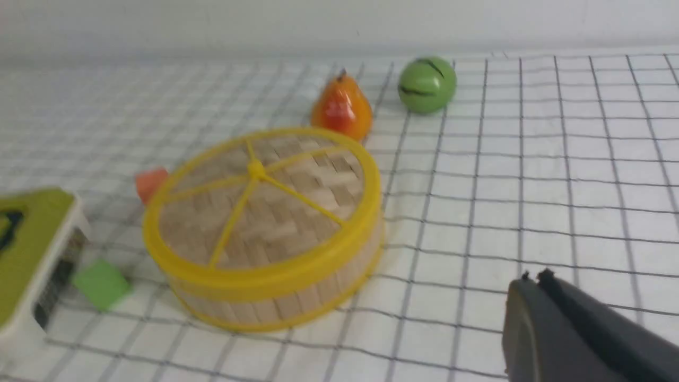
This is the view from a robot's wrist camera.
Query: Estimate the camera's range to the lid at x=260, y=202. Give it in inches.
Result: 16.9 inches.
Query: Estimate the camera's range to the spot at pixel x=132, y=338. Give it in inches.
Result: 17.7 inches.
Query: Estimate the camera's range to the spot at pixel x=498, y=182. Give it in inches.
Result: 21.0 inches.
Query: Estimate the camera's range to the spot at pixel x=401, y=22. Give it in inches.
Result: 30.6 inches.
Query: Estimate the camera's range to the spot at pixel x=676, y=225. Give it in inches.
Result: 17.9 inches.
